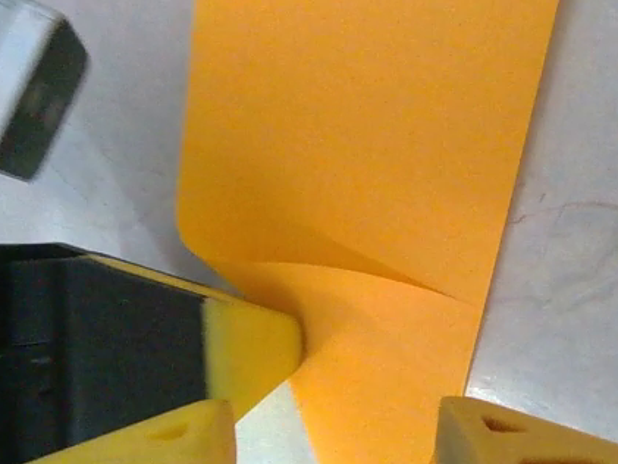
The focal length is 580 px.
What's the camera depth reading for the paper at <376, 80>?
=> about 14.9 cm
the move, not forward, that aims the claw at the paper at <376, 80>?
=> right 1.1 cm, then up 3.8 cm
